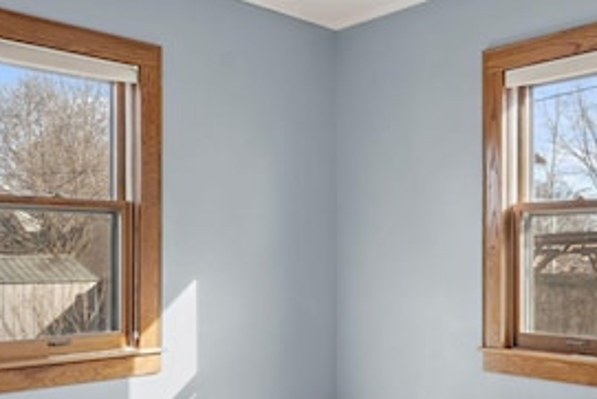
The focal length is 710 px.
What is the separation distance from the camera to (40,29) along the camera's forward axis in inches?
147

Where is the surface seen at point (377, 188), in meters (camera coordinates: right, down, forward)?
(0.53, -0.06, 4.68)

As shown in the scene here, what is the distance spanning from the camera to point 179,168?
420 centimetres

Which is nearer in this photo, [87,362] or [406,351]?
[87,362]

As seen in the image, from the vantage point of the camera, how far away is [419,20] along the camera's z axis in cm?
452

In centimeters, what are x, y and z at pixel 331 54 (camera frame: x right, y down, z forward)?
(25, -99, 509)

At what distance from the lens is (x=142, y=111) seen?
13.3 feet

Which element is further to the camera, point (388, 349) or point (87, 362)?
point (388, 349)

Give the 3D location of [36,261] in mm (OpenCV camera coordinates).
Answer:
(-1317, 329, 3692)

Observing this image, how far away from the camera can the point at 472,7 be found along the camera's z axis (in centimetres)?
420

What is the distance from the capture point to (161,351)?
4.00m

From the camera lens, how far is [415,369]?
14.1ft

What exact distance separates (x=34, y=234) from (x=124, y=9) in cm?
131

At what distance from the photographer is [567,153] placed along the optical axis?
373cm

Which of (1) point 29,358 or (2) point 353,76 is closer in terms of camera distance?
(1) point 29,358

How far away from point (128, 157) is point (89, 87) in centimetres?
41

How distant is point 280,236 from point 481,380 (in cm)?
159

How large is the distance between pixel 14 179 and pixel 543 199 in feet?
8.97

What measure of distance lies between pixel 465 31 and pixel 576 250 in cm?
144

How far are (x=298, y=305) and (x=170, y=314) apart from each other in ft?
3.17

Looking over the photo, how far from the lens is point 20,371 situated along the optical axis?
3.49 m
